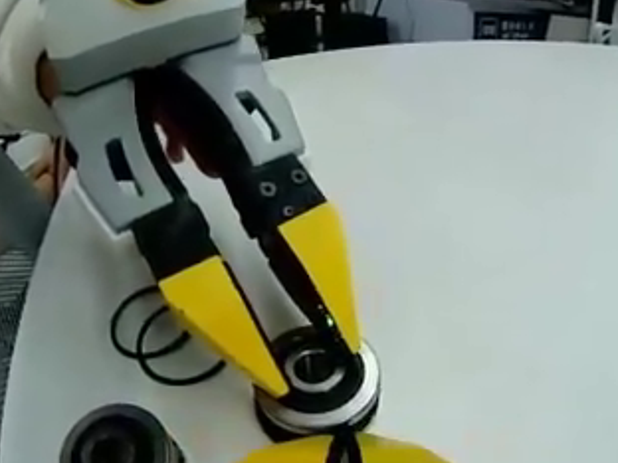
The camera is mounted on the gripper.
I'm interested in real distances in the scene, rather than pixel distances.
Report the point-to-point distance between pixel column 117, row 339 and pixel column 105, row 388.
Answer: ~2.7 cm
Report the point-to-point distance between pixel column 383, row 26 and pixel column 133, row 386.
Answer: ~255.8 cm
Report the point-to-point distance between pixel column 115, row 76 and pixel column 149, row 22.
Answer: ~2.6 cm
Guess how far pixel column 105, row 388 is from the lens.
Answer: ~14.6 cm
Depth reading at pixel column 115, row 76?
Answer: ~13.6 cm
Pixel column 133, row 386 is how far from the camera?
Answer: ~14.8 cm
